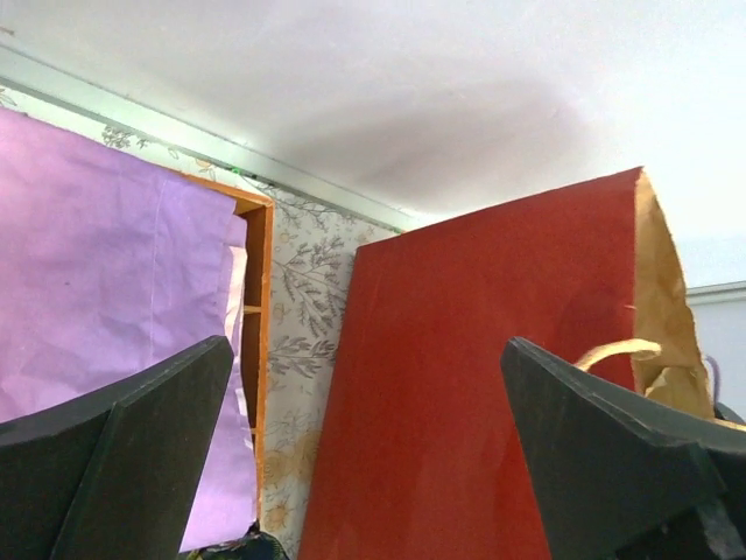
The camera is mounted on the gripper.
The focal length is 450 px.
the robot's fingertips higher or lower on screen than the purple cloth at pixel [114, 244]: lower
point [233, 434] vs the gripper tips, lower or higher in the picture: lower
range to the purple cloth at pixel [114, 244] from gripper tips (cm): 16.8
